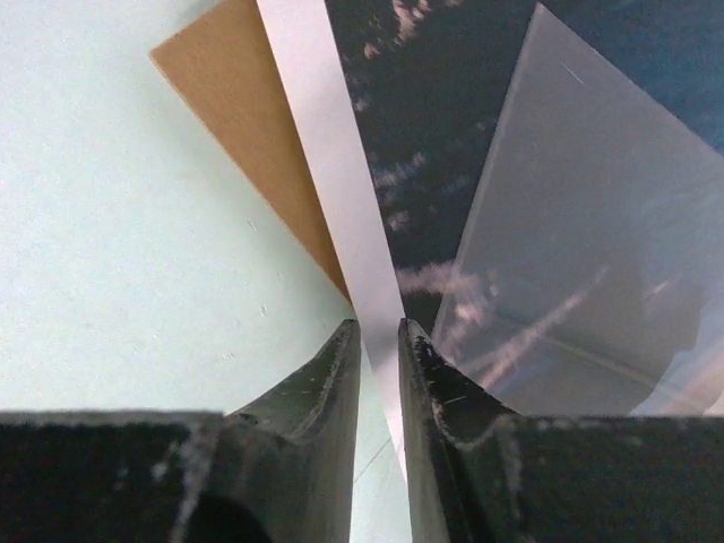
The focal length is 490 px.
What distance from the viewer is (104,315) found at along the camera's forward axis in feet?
0.399

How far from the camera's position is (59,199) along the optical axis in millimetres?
112

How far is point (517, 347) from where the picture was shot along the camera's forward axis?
0.193 meters

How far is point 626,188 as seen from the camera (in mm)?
206

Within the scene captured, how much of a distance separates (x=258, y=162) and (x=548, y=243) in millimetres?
119

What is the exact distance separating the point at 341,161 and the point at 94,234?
0.065m

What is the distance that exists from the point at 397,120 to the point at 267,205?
4.6cm

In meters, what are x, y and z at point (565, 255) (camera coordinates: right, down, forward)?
(0.083, -0.007, 0.196)

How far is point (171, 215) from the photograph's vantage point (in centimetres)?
12.4

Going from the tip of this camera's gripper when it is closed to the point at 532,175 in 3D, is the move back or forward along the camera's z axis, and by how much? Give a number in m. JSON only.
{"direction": "forward", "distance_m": 0.028}

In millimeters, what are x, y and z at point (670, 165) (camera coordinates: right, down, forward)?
(143, -49, 218)

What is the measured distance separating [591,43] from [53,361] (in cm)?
19.9

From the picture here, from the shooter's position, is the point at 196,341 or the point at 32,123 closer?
the point at 32,123

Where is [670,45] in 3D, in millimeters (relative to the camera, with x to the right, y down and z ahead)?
(131, -96, 199)

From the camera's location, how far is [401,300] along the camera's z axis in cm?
16.0

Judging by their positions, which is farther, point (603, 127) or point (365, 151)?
point (603, 127)

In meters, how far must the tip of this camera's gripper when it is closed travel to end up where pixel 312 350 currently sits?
0.022

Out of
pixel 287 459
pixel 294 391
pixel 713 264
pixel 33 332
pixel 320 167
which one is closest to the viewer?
pixel 287 459

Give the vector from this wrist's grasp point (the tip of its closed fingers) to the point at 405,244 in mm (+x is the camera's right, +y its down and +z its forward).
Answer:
(9, -26, 7)

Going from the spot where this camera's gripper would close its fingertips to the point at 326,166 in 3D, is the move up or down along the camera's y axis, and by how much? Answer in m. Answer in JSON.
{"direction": "up", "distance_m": 0.047}

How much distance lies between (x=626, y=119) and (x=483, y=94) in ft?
0.255

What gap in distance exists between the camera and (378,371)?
163 mm

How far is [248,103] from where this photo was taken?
12.5cm

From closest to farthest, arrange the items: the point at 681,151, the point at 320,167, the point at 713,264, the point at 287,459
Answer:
1. the point at 287,459
2. the point at 320,167
3. the point at 681,151
4. the point at 713,264

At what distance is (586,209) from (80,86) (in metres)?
0.178

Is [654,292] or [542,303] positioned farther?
[654,292]

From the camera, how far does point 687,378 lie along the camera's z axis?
0.905ft
